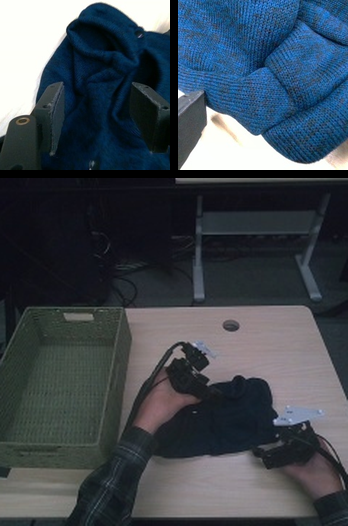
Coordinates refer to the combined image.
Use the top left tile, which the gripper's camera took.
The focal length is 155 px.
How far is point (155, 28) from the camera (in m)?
0.244
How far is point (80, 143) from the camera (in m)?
0.165
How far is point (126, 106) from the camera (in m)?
0.172
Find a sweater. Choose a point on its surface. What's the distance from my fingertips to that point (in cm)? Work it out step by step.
Where the fingertips would meet: at (97, 95), depth ~ 11.4 cm
Sweater: at (111, 60), depth ~ 17.7 cm
Ahead = object depth - fingertip depth = 17.7 - 11.4 = 6.3 cm
Right of the fingertips ~ 2.2 cm
Down from the fingertips ~ -3.6 cm
Distance = sqrt(ahead**2 + right**2 + down**2) = sqrt(6.3**2 + 2.2**2 + (-3.6)**2) = 7.6 cm
